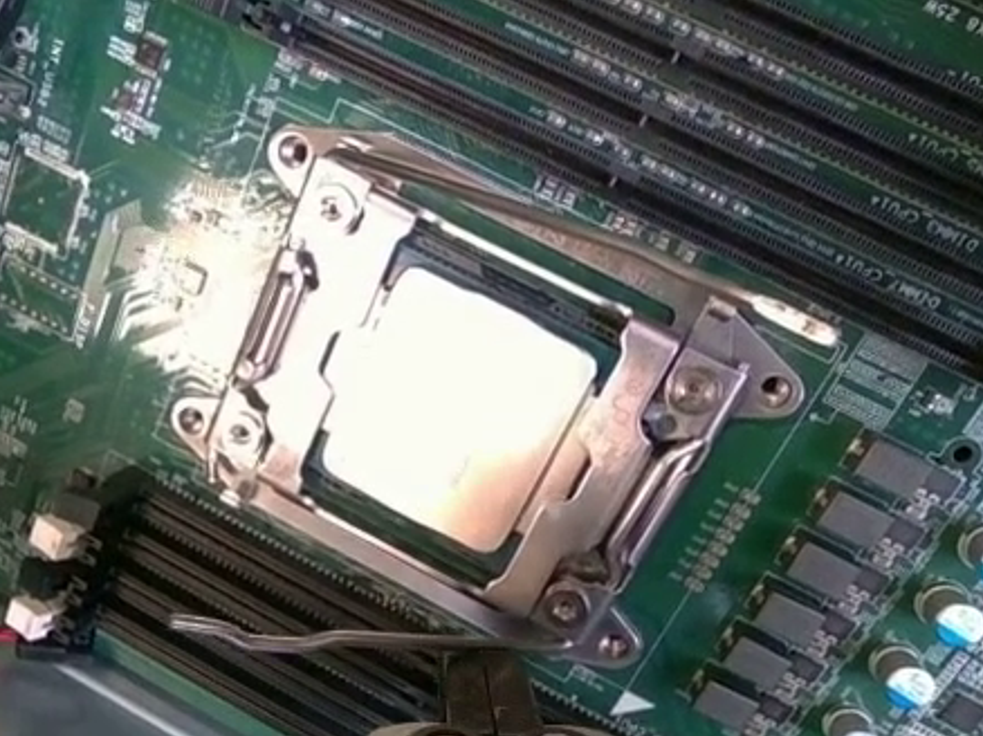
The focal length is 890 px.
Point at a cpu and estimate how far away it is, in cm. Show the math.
Pixel: (458, 416)
Edges: (342, 346), (546, 464)
Apparent size = √((546 − 342)² + (464 − 346)²) = 236 px
Real size ≈ 4.3 cm
Distance = focal length × real size / apparent size = 890 × 4.3 / 236 = 16.2 cm
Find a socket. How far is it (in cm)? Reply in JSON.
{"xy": [694, 387], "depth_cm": 15.0}
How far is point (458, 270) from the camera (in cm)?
15.4
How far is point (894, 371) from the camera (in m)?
0.146
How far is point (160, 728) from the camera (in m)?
0.194
